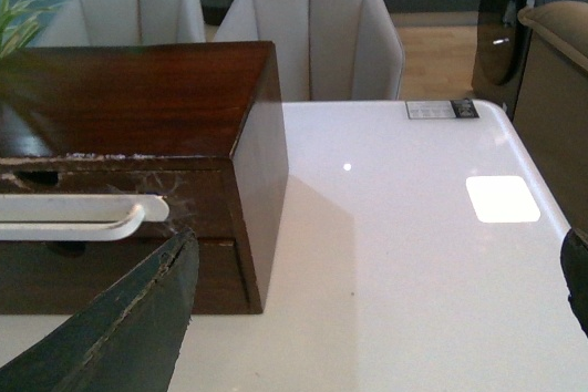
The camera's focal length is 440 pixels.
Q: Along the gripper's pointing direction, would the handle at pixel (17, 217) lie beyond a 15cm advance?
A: Yes.
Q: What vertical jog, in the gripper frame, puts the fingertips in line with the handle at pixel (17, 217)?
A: It's 17.4cm down in the gripper's frame.
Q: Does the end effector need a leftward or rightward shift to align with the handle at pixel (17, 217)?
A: Left, as far as I can tell.
